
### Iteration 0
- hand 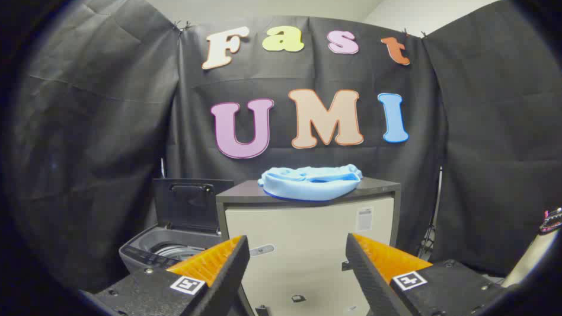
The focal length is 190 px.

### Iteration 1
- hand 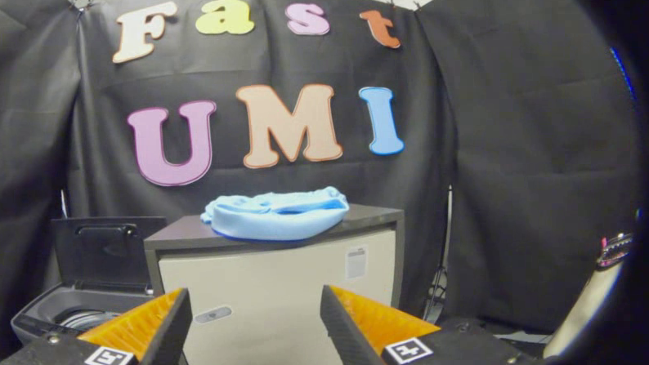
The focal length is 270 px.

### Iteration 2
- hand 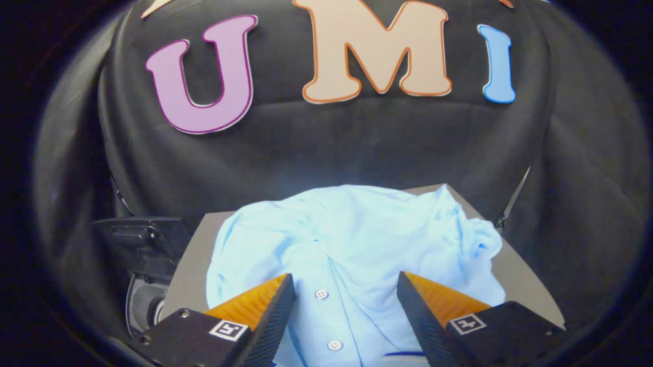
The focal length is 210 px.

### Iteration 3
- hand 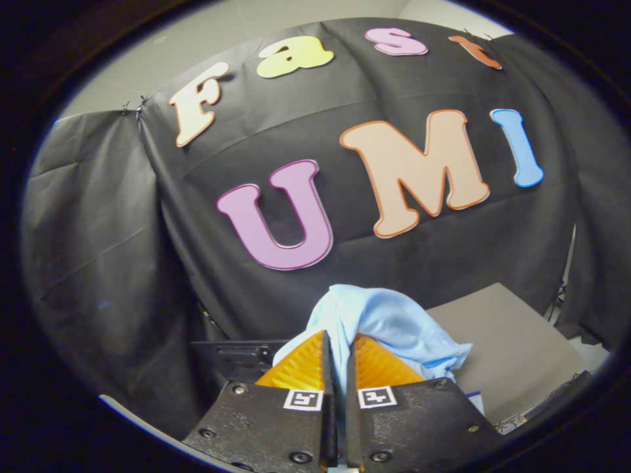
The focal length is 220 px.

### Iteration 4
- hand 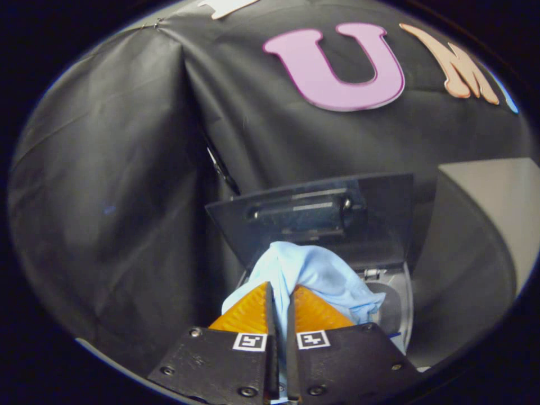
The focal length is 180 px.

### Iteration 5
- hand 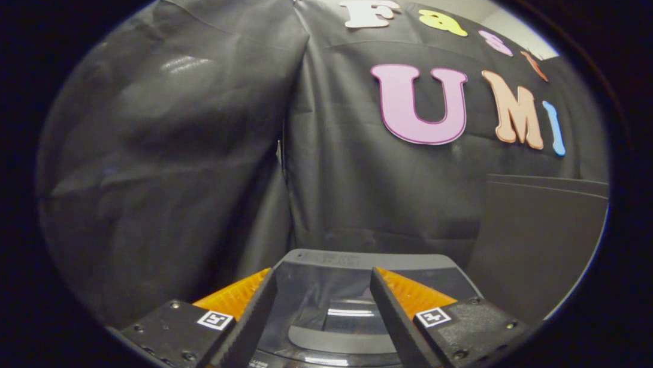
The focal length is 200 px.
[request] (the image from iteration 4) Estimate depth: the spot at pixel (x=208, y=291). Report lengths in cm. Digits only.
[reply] 35.8
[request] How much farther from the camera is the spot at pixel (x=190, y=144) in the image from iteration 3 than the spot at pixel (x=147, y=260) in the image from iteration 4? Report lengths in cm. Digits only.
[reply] 26.4
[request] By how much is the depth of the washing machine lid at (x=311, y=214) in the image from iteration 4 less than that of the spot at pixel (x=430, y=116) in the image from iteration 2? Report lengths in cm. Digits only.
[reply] 17.4
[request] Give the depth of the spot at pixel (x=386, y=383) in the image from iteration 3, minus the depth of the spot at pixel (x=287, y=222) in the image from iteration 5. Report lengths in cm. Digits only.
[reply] -39.8
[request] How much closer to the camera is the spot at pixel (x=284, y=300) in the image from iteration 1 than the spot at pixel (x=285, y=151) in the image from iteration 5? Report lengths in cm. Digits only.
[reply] 15.2
